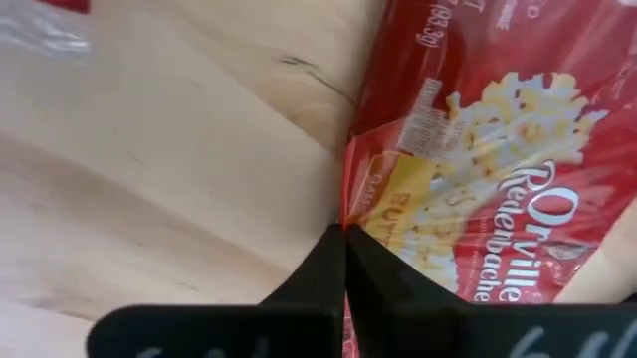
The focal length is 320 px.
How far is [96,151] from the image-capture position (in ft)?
0.245

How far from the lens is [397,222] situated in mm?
108

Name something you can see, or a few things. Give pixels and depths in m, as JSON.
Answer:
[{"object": "popcorn bag", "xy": [478, 179], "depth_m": 0.104}]

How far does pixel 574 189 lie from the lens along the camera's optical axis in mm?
113

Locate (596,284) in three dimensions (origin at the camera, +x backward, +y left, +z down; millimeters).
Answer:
(-171, -149, 56)

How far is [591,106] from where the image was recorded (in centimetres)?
9.8

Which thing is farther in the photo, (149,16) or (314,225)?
(314,225)

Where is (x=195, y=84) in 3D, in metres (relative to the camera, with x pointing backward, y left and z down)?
(-0.073, 0.028, -0.022)

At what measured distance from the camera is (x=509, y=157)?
10.2 centimetres

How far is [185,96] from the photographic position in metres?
0.074

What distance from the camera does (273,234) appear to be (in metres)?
0.099

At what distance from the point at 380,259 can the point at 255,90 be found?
0.165 feet

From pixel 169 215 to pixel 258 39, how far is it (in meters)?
0.051

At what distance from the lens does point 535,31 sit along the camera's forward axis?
0.275ft

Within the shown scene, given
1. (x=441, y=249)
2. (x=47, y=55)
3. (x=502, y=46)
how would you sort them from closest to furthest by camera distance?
1. (x=47, y=55)
2. (x=502, y=46)
3. (x=441, y=249)

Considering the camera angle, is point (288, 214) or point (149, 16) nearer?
point (149, 16)

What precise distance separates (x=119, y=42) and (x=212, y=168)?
0.111ft

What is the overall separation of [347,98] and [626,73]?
0.083 m
